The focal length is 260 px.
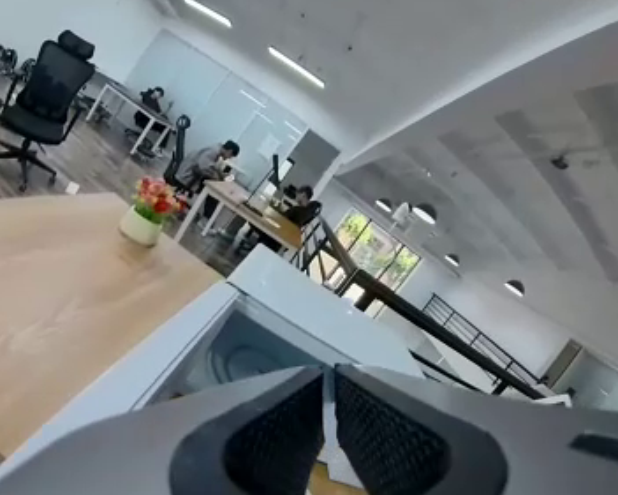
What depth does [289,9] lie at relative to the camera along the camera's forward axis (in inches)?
130.27

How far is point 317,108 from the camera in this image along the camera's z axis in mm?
4987

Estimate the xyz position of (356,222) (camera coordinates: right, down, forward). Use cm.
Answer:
(102.0, -52.7, 562.4)

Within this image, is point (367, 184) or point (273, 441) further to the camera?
point (367, 184)

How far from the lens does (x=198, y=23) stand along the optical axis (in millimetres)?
4247

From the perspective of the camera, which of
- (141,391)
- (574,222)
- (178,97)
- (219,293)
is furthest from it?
(178,97)

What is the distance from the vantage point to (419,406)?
0.070 meters

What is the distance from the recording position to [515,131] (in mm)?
2568

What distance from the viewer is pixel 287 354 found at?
24.37 inches

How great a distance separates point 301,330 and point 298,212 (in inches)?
114.02

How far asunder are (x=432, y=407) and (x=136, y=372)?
18.7 centimetres

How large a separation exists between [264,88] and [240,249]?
3.366 m

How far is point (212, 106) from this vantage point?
477.5 cm

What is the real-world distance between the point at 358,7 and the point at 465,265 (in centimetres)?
551.0

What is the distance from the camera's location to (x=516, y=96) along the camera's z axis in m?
0.925

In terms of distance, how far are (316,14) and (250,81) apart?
6.665 ft

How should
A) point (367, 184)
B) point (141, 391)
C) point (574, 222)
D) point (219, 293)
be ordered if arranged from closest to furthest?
point (141, 391) < point (219, 293) < point (574, 222) < point (367, 184)

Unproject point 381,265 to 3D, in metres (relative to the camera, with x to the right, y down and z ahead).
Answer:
(1.542, 0.388, 5.567)

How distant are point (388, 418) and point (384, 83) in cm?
457.1

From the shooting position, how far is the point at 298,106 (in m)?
4.950

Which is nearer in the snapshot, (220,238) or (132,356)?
(132,356)

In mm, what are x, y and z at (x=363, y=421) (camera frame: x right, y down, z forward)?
(19, 65, 89)

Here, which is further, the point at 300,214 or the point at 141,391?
the point at 300,214
